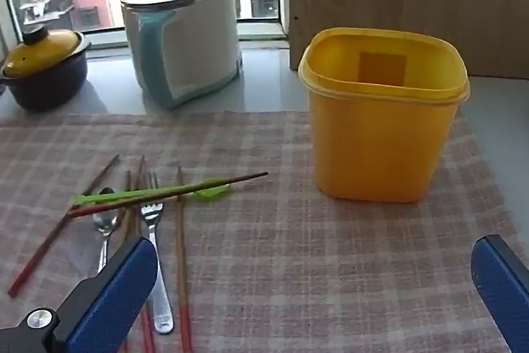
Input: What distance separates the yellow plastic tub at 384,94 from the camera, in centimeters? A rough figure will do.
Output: The camera is 28 cm from the yellow plastic tub at 384,94.
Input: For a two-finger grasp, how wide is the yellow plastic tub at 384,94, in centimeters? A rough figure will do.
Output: About 12 cm, judging by the image.
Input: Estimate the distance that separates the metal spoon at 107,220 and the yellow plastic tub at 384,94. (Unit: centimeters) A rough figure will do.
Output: Roughly 30 cm in a straight line.
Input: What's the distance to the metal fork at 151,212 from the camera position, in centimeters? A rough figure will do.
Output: Estimated at 35 cm.
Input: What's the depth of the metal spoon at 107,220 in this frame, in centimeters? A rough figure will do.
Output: It's roughly 33 cm from the lens.
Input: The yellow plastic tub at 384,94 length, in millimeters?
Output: It's about 171 mm long.
